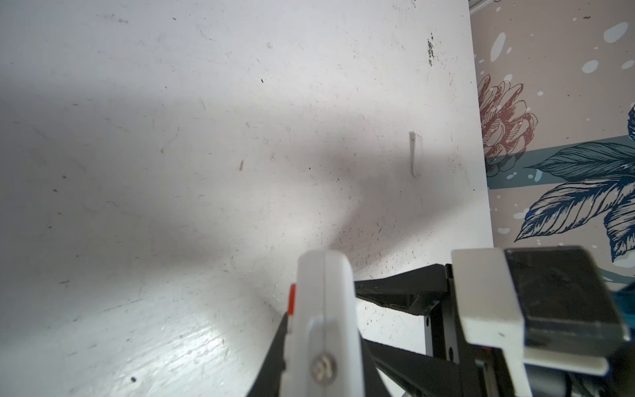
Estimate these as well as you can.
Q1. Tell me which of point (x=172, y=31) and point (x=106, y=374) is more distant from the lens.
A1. Point (x=172, y=31).

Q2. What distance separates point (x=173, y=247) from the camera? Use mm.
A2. 143 mm.

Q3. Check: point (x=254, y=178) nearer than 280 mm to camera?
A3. Yes.

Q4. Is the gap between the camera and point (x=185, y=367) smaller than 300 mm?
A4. Yes.

